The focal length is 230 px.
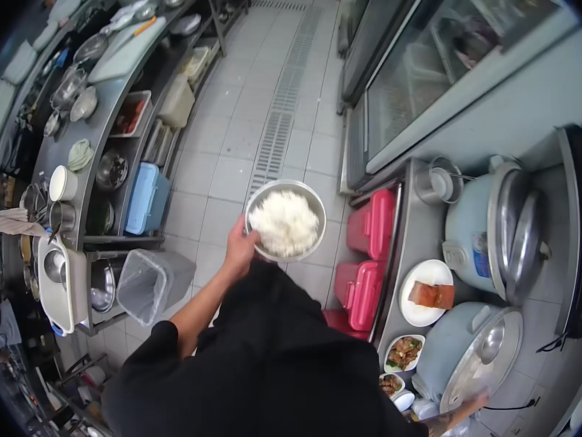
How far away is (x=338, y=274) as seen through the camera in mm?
1418

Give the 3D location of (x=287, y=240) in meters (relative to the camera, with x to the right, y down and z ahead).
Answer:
(-0.007, 0.047, 0.481)

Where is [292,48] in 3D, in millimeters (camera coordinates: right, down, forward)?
(-4, -1523, 1591)

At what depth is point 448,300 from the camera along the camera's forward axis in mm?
579

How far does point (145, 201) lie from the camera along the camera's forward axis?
3.229ft

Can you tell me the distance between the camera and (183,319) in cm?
35.1

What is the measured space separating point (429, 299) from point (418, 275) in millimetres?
92

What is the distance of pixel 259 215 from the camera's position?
47.7 centimetres

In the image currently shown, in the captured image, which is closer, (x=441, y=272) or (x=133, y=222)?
(x=441, y=272)

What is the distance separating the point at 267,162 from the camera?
148.6cm

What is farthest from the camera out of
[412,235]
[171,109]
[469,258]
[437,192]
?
[171,109]

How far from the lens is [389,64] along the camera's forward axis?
0.77 m

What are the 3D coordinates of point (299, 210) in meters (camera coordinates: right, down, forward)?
(0.017, -0.017, 0.476)

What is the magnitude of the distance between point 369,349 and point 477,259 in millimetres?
507

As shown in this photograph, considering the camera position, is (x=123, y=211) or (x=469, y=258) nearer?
(x=469, y=258)

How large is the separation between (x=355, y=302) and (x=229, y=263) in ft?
2.19

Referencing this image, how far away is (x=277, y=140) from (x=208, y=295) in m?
1.33

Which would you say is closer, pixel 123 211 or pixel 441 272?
pixel 441 272

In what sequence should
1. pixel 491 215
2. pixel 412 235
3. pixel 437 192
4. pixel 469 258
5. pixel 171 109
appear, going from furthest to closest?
pixel 171 109 > pixel 412 235 > pixel 437 192 > pixel 469 258 > pixel 491 215

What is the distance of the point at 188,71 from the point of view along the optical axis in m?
1.16

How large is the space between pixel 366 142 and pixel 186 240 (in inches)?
49.99

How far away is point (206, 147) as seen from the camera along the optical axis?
1471 mm

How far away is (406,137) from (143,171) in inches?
47.02
